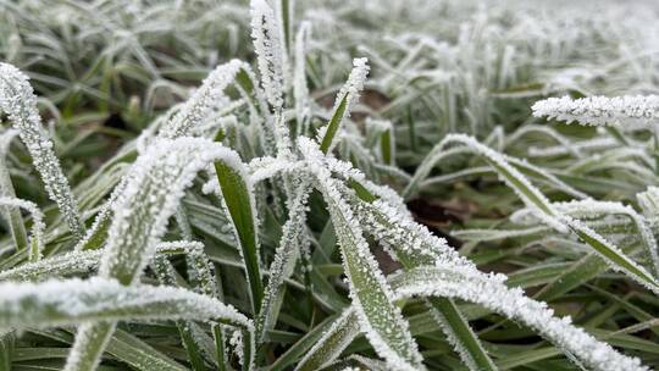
- how wide the curved grass blade located at column 542, row 208 is?
- about 0.6 cm
- Not the length, the width: how wide is the green grass blade located at column 243, row 225?
- about 0.6 cm
